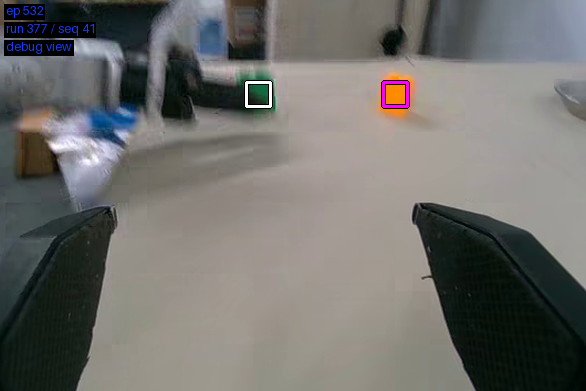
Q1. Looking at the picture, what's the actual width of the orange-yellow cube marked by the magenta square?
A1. Looks like 4.2 cm.

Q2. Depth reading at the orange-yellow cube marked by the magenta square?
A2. 52.7 cm or so.

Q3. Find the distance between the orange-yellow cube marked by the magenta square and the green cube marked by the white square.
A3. Approximately 19.2 cm.

